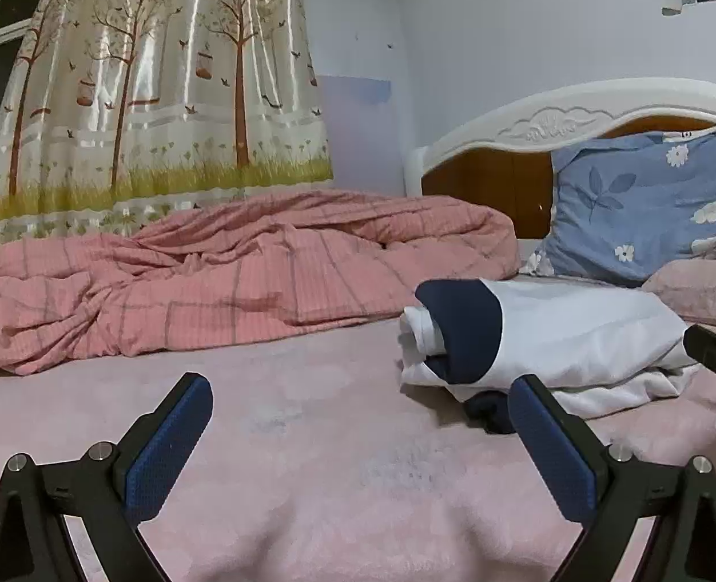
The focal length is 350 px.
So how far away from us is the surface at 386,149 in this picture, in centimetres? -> 146.6 centimetres.
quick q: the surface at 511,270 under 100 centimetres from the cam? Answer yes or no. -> Yes.
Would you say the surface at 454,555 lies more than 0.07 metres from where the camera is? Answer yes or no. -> Yes.
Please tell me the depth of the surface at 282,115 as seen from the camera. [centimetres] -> 115.8 centimetres.
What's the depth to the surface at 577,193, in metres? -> 0.734 metres.
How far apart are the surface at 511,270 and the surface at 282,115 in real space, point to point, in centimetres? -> 95.7 centimetres.
